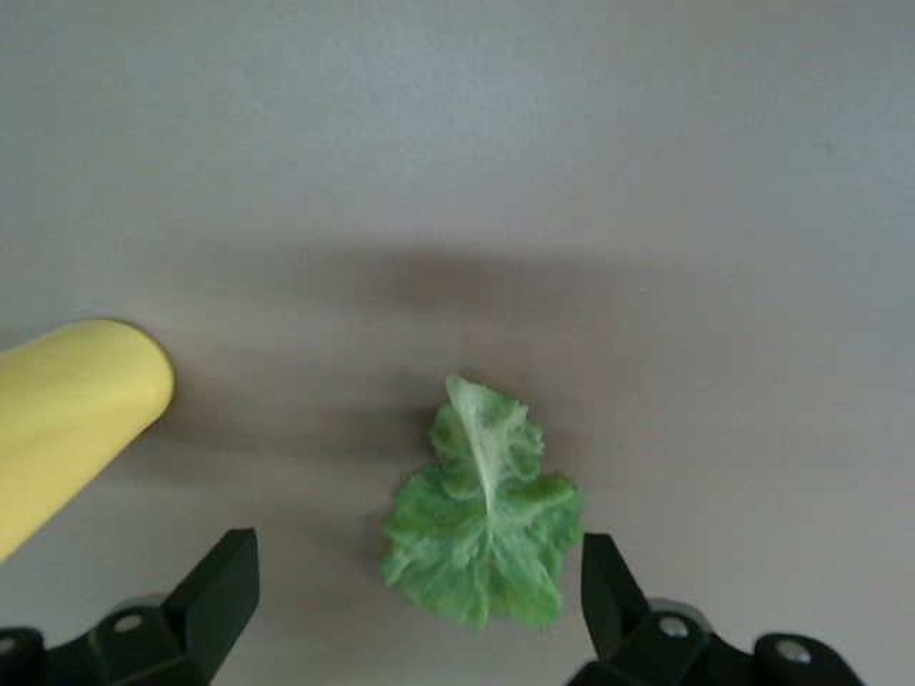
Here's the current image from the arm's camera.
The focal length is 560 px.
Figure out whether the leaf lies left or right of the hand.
right

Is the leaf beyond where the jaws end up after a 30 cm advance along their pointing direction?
no

